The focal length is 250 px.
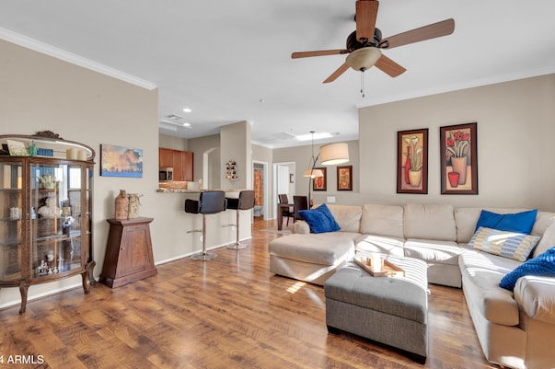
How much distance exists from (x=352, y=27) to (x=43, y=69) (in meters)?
3.20

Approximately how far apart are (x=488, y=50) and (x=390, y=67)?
4.41 ft

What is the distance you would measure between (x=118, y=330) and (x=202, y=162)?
5413mm

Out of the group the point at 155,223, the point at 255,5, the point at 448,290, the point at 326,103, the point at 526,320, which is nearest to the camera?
the point at 526,320

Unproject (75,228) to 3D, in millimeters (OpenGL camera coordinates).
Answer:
(-2175, -474, -2625)

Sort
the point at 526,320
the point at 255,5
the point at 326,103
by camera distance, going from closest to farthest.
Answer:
the point at 526,320 < the point at 255,5 < the point at 326,103

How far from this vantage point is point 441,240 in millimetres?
3304

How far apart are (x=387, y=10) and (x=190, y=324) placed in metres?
3.11

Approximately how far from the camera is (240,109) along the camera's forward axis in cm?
461

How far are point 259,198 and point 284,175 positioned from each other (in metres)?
1.35

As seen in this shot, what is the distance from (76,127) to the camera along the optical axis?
280 centimetres

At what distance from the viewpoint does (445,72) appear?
322 centimetres

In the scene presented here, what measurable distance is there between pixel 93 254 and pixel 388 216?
3.92m

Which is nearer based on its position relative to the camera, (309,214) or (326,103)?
(309,214)

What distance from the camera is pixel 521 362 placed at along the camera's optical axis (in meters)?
1.55

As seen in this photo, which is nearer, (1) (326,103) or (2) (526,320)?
(2) (526,320)

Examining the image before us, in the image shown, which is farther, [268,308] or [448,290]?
[448,290]

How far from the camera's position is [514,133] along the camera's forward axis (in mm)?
3345

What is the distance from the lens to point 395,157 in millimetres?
4071

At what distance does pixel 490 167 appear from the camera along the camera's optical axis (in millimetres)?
3469

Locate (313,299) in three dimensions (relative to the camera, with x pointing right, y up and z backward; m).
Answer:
(0.37, -1.18, -2.56)

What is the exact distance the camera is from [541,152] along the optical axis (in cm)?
322

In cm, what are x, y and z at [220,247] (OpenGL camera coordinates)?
(-108, -118, -466)
